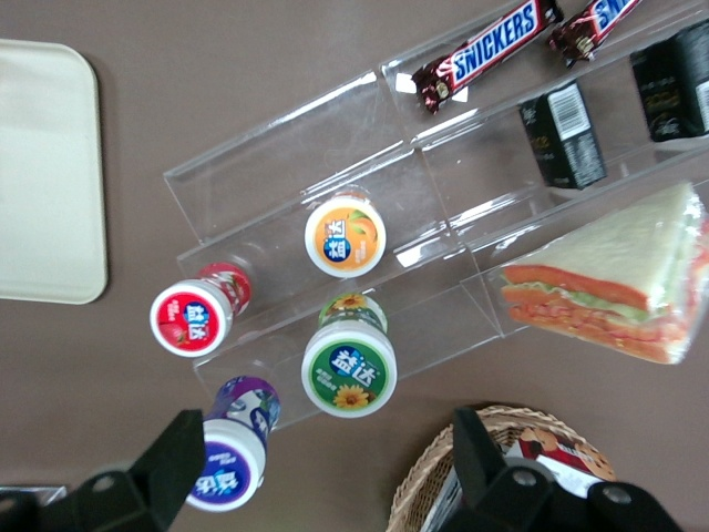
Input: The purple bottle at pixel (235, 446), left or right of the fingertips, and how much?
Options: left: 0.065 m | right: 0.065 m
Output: left: 0.065 m
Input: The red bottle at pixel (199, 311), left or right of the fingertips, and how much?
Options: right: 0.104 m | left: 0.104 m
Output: left: 0.104 m
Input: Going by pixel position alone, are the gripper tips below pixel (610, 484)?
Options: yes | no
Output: no
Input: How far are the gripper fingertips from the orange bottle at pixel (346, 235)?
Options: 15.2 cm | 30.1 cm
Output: 15.2 cm
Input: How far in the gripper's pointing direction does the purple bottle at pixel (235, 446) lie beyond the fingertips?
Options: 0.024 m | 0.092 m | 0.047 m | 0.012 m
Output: 0.092 m
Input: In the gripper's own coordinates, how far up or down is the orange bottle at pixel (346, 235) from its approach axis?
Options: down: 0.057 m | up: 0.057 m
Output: up: 0.057 m
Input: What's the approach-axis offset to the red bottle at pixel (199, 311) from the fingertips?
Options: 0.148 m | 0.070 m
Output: 0.148 m
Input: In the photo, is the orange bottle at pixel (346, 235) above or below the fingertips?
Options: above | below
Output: above
